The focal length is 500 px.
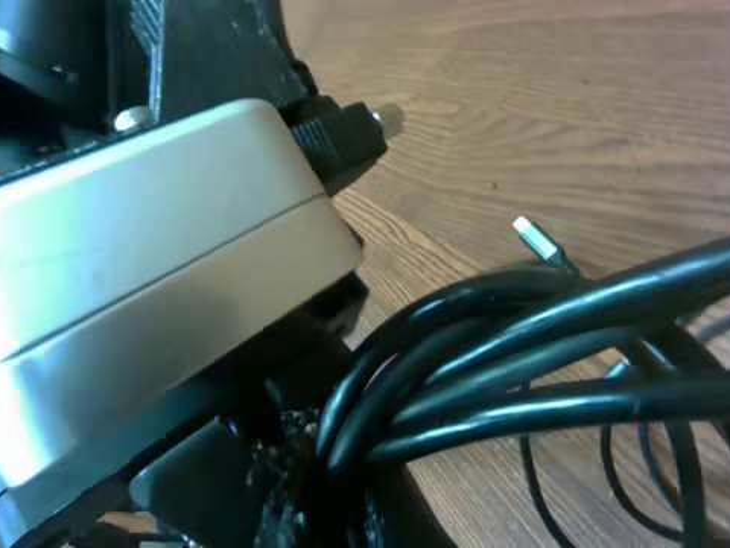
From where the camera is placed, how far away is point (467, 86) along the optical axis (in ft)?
1.556

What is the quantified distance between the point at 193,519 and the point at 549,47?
43.6cm

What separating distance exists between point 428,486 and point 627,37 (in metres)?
0.349

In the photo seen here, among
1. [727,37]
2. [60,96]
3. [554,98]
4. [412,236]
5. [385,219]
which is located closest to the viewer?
[60,96]

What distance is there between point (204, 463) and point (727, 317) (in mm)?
261

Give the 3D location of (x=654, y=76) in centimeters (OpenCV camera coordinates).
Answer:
(19.2, -13.0, 32.6)

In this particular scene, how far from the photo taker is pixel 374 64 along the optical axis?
2.101 feet

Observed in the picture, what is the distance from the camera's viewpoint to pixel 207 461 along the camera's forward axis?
3.73 inches

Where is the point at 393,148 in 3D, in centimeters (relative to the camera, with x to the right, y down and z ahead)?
(3.0, -13.6, 53.4)

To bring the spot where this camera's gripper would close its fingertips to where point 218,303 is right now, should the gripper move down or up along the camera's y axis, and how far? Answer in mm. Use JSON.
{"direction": "up", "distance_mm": 31}

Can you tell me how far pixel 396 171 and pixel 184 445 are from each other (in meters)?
0.446

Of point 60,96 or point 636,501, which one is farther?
point 636,501

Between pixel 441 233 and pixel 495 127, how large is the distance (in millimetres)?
102

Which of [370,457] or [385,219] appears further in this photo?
[385,219]

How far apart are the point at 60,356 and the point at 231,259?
17 mm

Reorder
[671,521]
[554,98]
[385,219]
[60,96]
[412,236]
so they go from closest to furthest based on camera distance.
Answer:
[60,96]
[671,521]
[554,98]
[412,236]
[385,219]

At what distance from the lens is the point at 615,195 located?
0.316 metres

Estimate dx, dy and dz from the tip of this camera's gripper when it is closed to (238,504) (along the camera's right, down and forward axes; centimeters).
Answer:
(-2.3, 1.0, 0.0)

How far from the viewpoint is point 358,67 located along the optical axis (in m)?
0.677

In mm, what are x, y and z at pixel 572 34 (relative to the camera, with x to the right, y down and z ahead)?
(167, -193, 396)

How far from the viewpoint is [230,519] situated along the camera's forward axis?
0.094 metres

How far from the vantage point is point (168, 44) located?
63 mm

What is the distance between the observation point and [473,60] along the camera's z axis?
19.03 inches

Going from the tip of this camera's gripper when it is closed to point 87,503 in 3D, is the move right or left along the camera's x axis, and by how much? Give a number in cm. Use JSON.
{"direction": "left", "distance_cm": 4.9}

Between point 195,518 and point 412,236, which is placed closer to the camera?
point 195,518

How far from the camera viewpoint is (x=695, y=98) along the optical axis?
301 mm

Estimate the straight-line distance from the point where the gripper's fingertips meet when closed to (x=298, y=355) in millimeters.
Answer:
25
